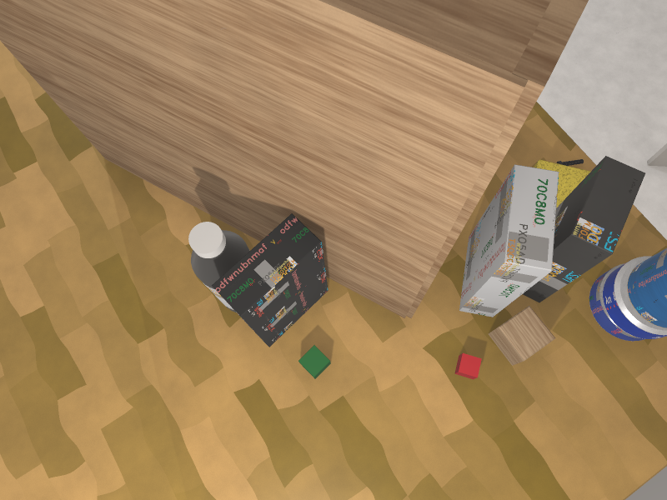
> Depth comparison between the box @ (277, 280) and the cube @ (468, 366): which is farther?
cube
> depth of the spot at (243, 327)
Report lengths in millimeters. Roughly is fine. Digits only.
611
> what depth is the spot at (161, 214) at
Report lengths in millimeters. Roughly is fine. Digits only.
661
